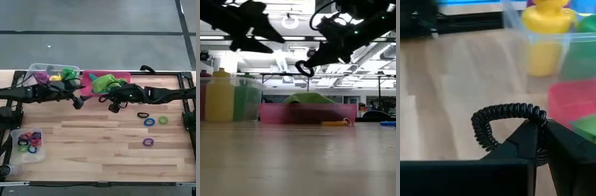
Point (448,129) and point (469,58): distance in metres?
0.161
Which object, point (448,129) or point (510,40), has more distance to the camera?
point (510,40)
Could you tell me how far apart point (590,105) and point (510,40) really are in metres?
0.230
How long would a straight line from point (566,177) to point (535,15) be in metres?
0.256
From where this photo was taken, how far away is point (442,15) in metres?
0.445
What's the distance to point (566,177) from the camera position in metres?
0.067
Say whether point (469,58) sits closer to the lens than point (590,105) does.
No.
I want to know how far point (535,15) is from the camera. Answer in metres.
0.268
